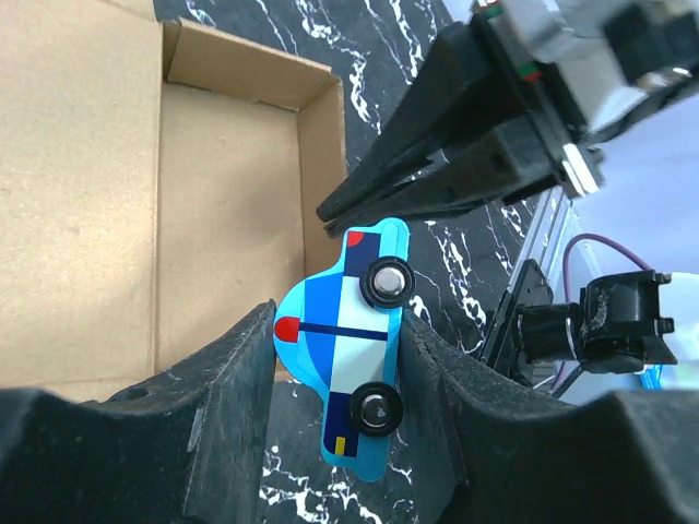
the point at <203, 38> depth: 22.4 cm
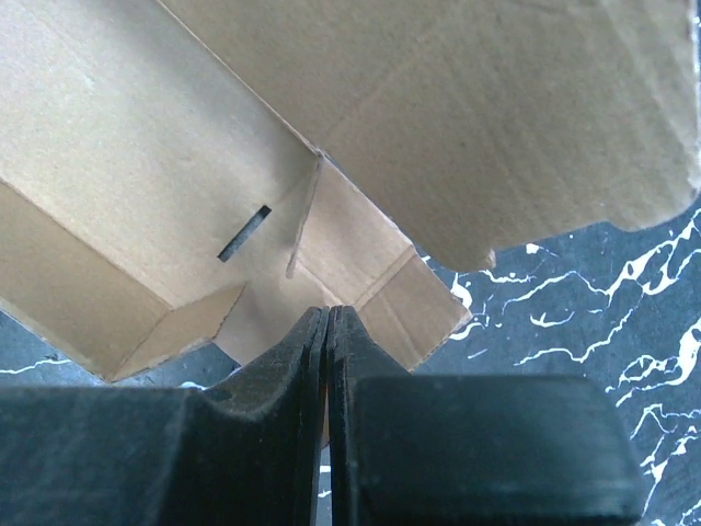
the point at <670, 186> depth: 6.7 cm
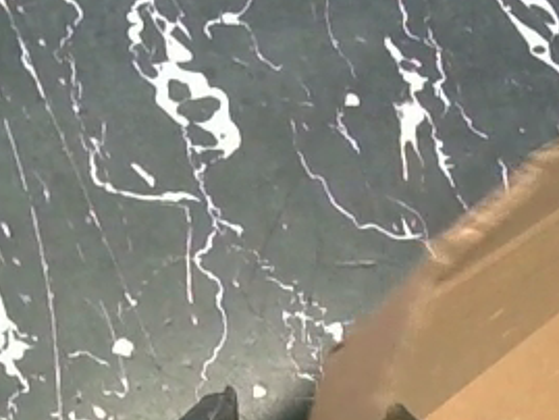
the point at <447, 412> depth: 26.9 cm
